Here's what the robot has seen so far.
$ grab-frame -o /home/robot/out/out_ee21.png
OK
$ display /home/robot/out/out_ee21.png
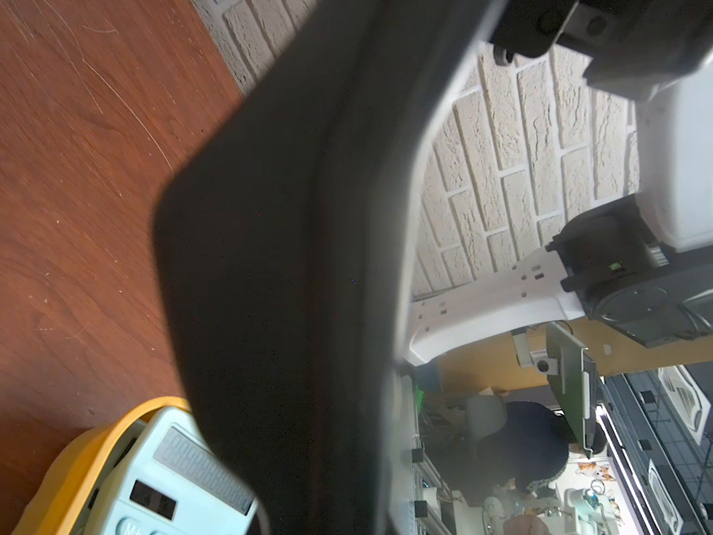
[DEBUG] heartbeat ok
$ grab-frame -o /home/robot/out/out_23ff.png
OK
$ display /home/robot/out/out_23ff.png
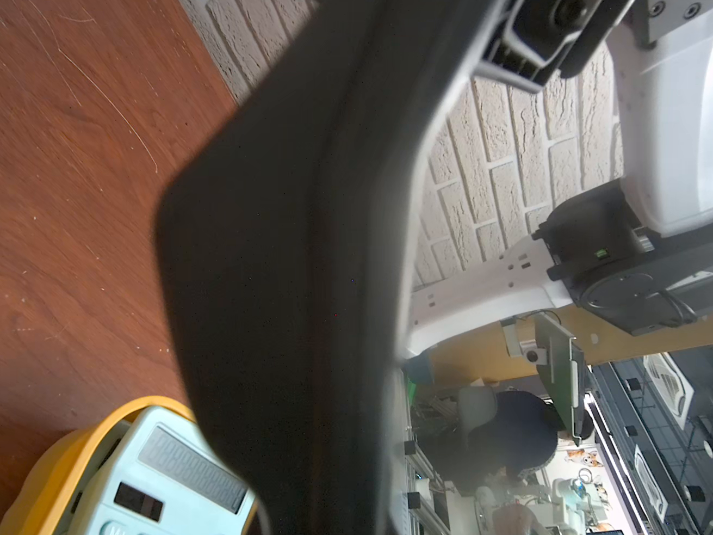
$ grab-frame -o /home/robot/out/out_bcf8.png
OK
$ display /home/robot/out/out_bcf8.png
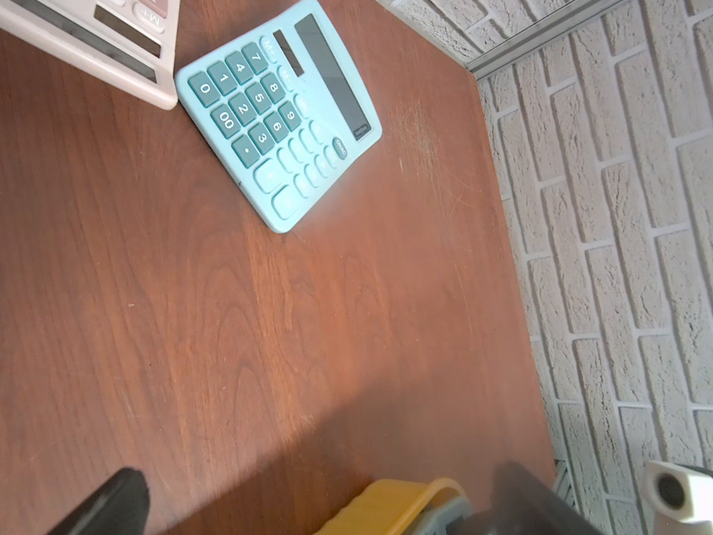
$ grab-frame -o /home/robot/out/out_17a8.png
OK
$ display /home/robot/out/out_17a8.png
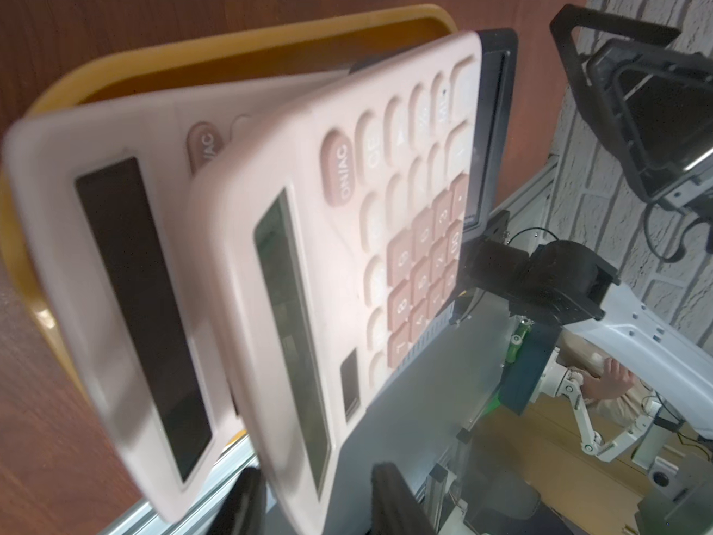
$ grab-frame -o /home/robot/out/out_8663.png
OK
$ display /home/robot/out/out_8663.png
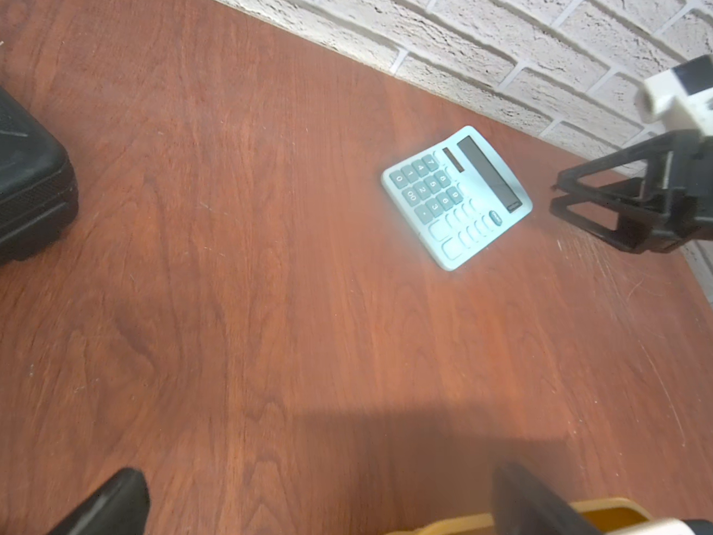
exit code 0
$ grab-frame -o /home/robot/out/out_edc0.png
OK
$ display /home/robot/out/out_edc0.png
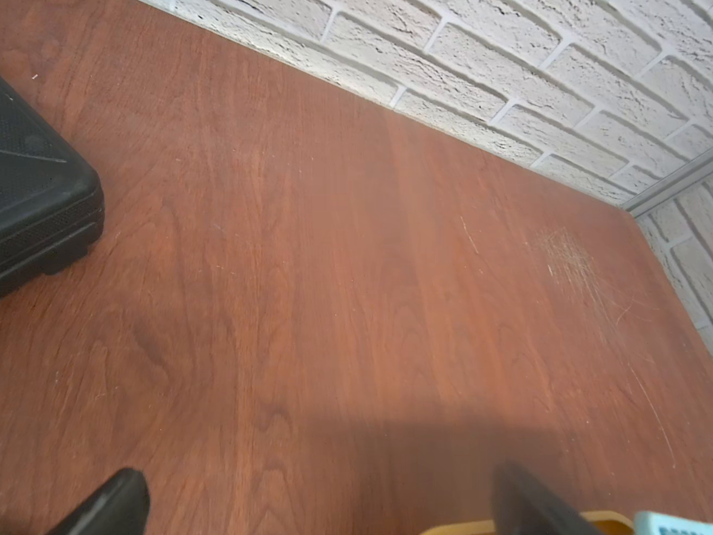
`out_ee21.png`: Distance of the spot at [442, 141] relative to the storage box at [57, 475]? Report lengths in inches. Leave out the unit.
23.9
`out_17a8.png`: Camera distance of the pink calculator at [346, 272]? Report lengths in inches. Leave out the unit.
4.0
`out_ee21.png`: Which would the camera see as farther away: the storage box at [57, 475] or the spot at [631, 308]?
spot at [631, 308]
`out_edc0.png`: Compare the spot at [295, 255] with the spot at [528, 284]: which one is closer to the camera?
spot at [295, 255]
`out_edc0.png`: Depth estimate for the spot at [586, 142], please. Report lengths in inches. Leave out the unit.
26.7
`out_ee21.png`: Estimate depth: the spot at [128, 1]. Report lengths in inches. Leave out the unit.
13.9
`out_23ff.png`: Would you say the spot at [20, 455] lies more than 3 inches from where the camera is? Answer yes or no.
Yes.
